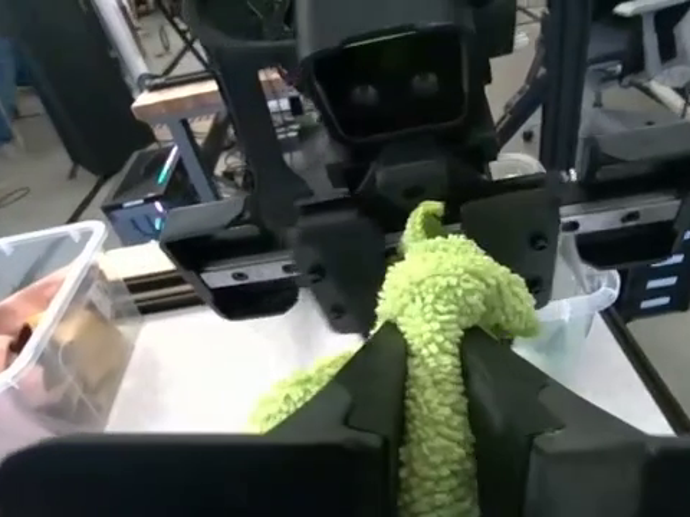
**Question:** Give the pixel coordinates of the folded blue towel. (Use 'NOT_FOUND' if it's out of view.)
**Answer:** NOT_FOUND

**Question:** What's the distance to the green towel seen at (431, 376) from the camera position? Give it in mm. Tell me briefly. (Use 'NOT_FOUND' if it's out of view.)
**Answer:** In this image, the depth of the green towel seen at (431, 376) is roughly 84 mm.

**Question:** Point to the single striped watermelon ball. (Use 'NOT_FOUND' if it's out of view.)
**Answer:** NOT_FOUND

